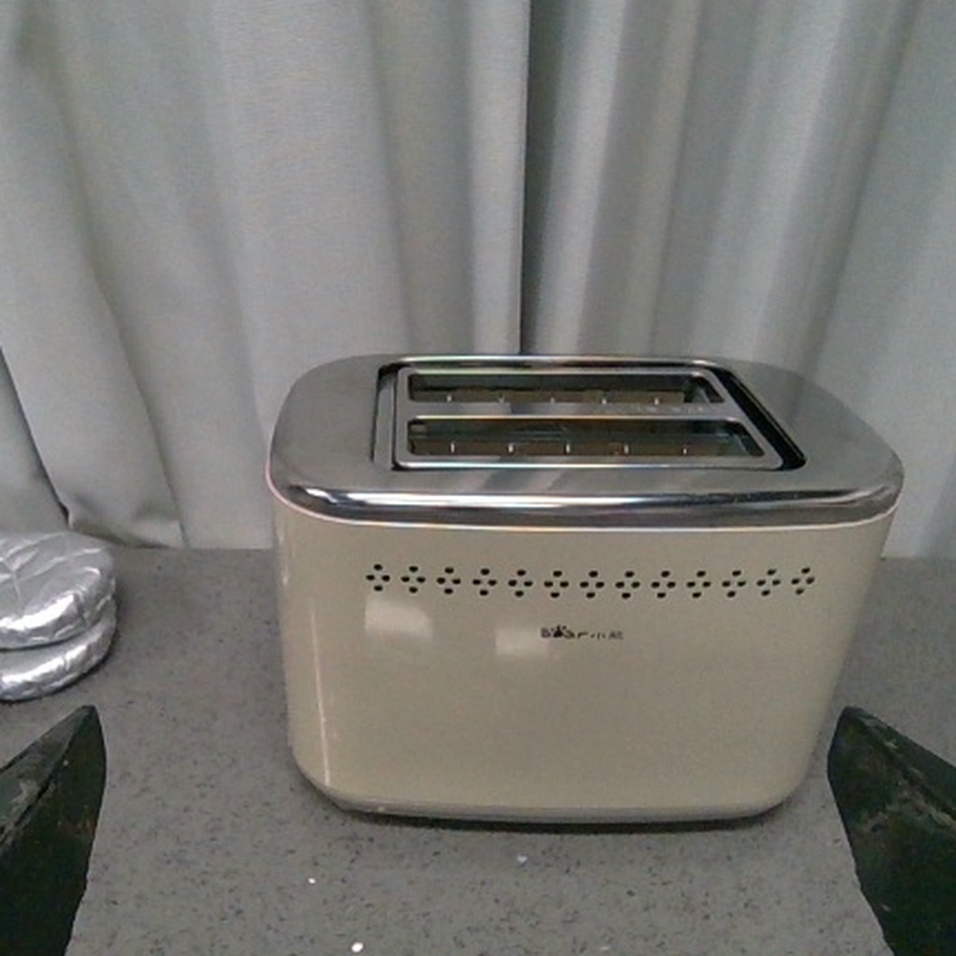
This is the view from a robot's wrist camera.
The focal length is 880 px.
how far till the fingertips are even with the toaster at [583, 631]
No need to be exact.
0.20 m

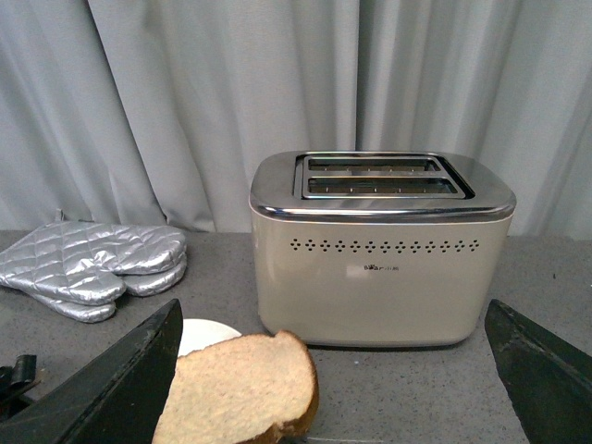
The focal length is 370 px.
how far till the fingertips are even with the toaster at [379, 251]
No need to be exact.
0.20 m

